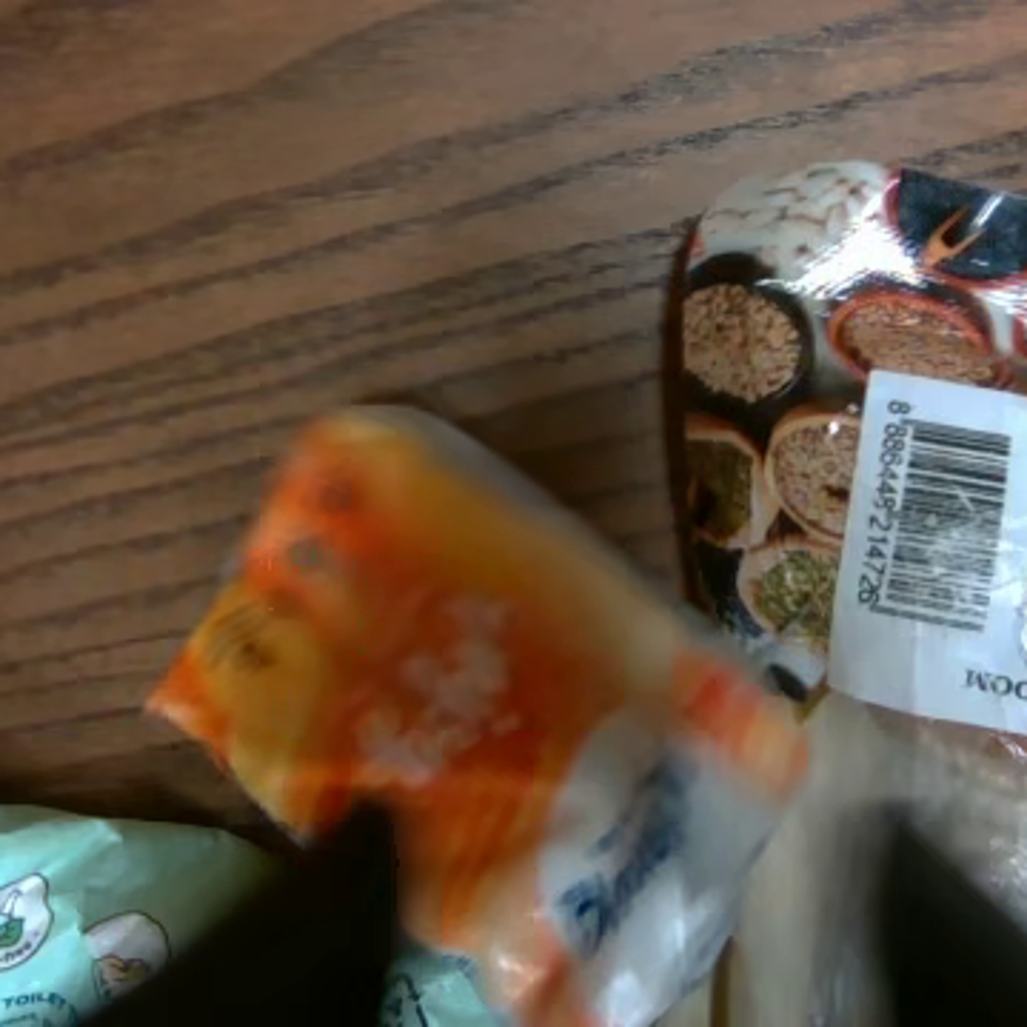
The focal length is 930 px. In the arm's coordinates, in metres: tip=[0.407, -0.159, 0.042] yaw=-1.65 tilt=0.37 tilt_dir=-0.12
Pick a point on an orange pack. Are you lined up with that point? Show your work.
Orange pack: pixel (437, 666)
Going straight down, the gripper lands at: (619, 844)
Error right in the picture ≈ -0.019 m
Error up in the picture ≈ 0.018 m
Picture right, in the arm's axes = (cos(yaw), sin(yaw)) = (cos(-1.65), sin(-1.65)) = (-0.079, -0.997)
Picture up, in the arm's axes = (-sin(yaw), cos(yaw)) = (0.997, -0.079)
Move = error right * picture right + error up * picture up = -0.019 * (-0.079, -0.997) + 0.018 * (0.997, -0.079) = (0.019, 0.018) m
Goal = tip + move = (0.407, -0.159) + (0.019, 0.018) = (0.426, -0.141) m
Distance to move = sqrt(0.019^2 + 0.018^2) = 0.026 m
Lined up (within 0.02 m)? 0.026 >= 0.02, so no
